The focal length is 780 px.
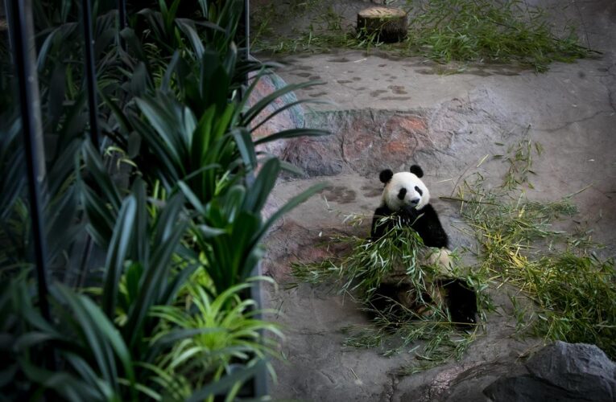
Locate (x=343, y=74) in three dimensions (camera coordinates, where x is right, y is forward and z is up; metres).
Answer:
(0.31, 6.91, 1.13)

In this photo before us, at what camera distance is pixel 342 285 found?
15.4 ft

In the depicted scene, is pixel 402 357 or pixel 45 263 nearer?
pixel 45 263

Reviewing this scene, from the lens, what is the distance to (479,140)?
6.20 metres

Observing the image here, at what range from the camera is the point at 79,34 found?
332 centimetres

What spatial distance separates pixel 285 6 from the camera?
8484mm

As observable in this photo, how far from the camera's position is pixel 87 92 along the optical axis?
10.1 ft

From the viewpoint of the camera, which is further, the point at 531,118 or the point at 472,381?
the point at 531,118

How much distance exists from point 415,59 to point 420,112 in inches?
56.0

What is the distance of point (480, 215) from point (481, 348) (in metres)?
1.45

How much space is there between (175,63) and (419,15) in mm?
5299

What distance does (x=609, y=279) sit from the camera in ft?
15.0

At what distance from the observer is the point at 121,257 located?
82.4 inches

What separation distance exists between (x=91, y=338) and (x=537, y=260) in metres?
3.69

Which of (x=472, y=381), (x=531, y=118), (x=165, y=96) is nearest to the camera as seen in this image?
(x=165, y=96)

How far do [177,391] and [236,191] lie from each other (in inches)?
33.1

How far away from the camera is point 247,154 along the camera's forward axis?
2910 millimetres

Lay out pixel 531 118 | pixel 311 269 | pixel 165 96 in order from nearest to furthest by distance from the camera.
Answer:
pixel 165 96 < pixel 311 269 < pixel 531 118

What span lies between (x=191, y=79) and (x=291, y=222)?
82.6 inches

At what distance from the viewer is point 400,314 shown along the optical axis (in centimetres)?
448

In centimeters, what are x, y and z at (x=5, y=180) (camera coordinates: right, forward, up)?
(-85, 218, 6)

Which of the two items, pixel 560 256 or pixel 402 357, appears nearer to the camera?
pixel 402 357

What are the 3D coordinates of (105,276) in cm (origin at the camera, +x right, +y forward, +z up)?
(-55, 211, -20)
